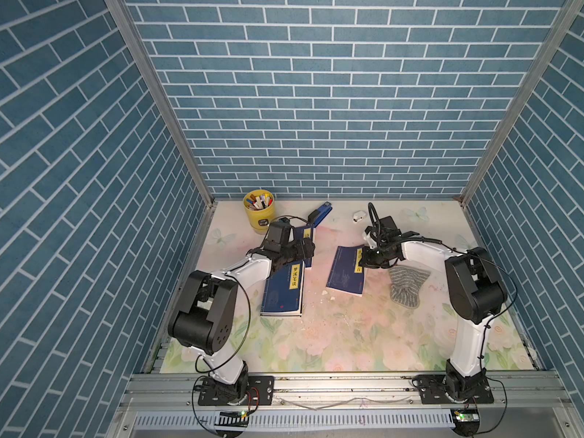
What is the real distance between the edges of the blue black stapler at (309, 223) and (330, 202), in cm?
13.4
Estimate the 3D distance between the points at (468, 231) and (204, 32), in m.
1.172
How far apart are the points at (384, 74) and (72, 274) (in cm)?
97.9
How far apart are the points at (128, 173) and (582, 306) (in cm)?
128.4
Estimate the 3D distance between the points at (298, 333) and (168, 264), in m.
0.525
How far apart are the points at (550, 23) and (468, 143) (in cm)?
39.5
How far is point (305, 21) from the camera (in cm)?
74.3
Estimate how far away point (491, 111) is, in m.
0.955
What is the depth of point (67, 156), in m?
0.579
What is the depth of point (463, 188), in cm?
124.4
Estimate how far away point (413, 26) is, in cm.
75.3
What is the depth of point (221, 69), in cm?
84.0
